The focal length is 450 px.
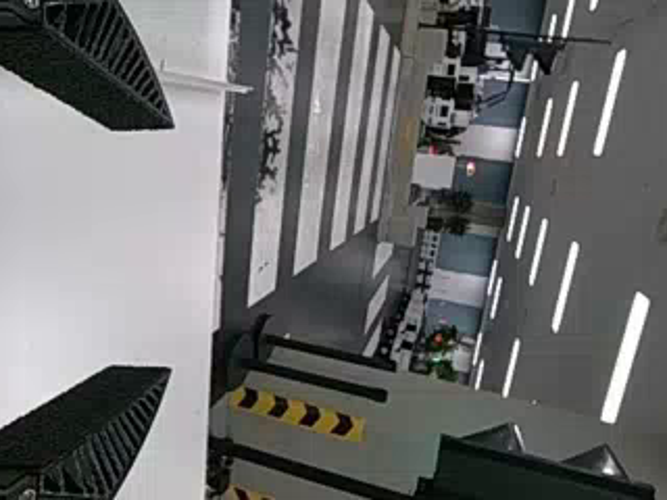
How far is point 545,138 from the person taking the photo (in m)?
9.585

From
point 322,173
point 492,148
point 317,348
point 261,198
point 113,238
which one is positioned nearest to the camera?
point 113,238

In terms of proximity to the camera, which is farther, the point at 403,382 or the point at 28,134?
the point at 403,382

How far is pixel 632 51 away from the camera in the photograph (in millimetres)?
5072

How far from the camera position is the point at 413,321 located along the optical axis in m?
11.096

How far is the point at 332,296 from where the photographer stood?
15.507ft

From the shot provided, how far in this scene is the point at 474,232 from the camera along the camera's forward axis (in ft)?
44.297

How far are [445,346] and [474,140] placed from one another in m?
6.233

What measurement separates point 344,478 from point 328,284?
9.238ft

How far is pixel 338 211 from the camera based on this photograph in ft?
14.183

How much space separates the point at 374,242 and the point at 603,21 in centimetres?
462.3

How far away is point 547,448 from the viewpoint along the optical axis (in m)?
2.457

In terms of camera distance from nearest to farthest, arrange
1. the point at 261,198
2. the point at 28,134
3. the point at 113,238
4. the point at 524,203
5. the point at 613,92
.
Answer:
the point at 28,134 → the point at 113,238 → the point at 261,198 → the point at 613,92 → the point at 524,203

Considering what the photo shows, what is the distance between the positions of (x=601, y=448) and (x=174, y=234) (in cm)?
189.3

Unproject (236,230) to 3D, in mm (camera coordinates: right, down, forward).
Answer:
(-504, -103, 2358)

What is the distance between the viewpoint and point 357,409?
8.553ft

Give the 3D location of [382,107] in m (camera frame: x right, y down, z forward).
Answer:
(0.583, -1.698, 5.356)

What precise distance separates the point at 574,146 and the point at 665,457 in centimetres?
562.4

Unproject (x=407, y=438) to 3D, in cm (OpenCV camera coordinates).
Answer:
(39.8, 101.5, 242.5)

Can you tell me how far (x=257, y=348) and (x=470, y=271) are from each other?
11.700 metres

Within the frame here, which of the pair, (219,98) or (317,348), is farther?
(317,348)

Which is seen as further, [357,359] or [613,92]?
[613,92]

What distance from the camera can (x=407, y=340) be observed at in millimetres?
10079
